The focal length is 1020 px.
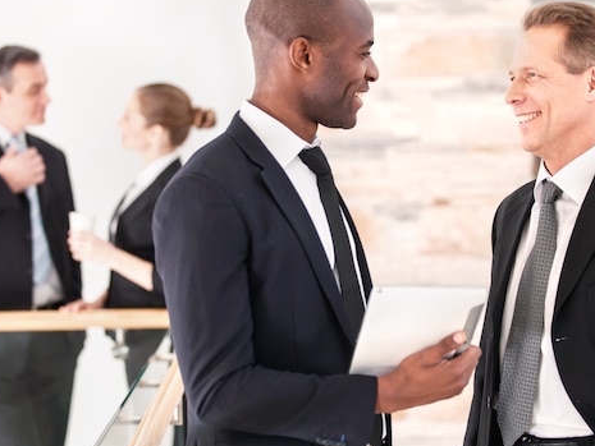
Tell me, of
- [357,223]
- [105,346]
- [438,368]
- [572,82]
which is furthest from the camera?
[357,223]

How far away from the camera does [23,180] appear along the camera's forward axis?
469 cm

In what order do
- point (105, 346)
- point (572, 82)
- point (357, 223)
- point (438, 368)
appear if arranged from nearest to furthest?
point (438, 368) < point (572, 82) < point (105, 346) < point (357, 223)

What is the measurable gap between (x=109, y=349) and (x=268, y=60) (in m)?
1.89

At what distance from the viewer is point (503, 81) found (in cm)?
460

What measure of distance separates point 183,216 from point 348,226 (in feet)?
1.42

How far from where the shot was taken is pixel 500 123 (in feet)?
15.2

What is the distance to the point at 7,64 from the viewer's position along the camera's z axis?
15.3 ft

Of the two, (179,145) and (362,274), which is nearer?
(362,274)

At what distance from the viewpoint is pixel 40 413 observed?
2.99 meters

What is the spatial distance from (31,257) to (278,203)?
3.11 metres

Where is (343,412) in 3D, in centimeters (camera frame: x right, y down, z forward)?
(8, 32, 171)

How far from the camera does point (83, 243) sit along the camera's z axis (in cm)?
465

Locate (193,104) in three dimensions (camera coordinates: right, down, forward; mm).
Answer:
(-476, -546, 4700)

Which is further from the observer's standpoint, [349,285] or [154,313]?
[154,313]

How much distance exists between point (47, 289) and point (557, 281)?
3.04 metres

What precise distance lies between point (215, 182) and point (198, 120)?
9.87 feet

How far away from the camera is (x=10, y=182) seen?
4.66 meters

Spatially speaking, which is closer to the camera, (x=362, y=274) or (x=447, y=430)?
(x=362, y=274)

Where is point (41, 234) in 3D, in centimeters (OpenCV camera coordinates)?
(-117, 5, 468)

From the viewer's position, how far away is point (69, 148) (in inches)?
186

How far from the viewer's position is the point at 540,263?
86.0 inches

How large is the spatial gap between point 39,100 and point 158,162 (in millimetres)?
616
